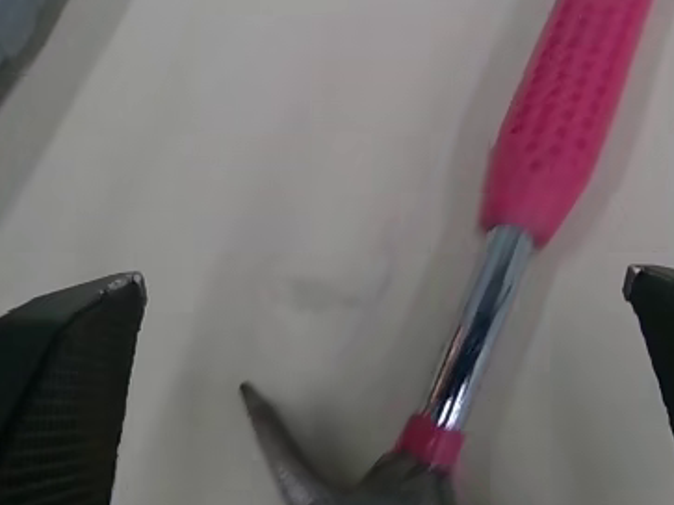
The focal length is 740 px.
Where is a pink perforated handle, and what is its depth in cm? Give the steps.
Location: (557, 121)
Edges: (541, 36), (626, 70)
Span in pixels = sqrt((626 - 541)**2 + (70 - 36)**2) = 92 px
Actual span ~ 2.0 cm
Depth = focal length * actual span / span in pixels = 740 * 2.0 / 92 = 16.1 cm
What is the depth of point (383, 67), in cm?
18.2
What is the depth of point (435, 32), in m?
0.18
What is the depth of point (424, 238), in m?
0.16
